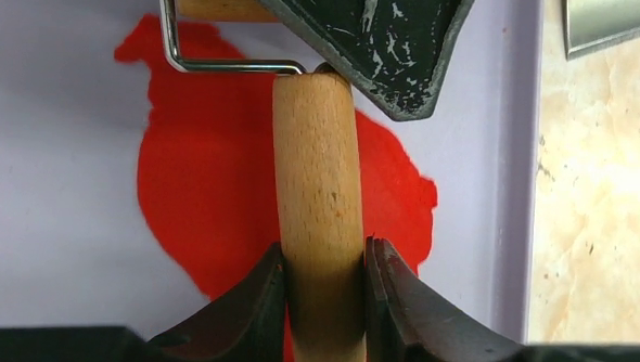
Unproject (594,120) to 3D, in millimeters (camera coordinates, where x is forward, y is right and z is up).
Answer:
(200, 120, 26)

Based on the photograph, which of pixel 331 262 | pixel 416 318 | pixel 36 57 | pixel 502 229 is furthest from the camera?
pixel 502 229

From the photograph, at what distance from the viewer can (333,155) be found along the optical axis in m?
0.12

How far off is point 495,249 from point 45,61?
174 millimetres

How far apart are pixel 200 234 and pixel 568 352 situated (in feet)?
0.46

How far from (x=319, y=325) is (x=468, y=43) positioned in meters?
0.12

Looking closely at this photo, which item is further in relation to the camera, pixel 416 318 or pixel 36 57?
pixel 36 57

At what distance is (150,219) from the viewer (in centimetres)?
15.6

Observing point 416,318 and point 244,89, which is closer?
point 416,318

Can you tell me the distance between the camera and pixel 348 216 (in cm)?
12.4

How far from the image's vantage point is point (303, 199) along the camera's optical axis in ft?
0.40

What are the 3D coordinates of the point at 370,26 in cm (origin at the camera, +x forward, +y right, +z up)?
(10.7, 1.1, 3.5)

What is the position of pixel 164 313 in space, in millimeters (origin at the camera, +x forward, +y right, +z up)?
(157, -52, -44)

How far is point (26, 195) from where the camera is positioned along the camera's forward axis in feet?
0.49

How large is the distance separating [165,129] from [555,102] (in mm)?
157

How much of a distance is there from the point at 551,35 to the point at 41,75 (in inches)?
7.63

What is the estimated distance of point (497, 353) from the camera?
0.218 feet

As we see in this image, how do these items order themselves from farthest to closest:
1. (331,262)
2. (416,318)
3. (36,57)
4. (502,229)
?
(502,229) > (36,57) > (331,262) > (416,318)

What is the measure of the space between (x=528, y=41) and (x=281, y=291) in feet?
0.49

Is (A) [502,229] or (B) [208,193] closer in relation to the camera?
(B) [208,193]

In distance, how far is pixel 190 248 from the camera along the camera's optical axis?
0.16 m

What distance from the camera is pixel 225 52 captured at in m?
0.16

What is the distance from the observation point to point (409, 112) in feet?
0.41
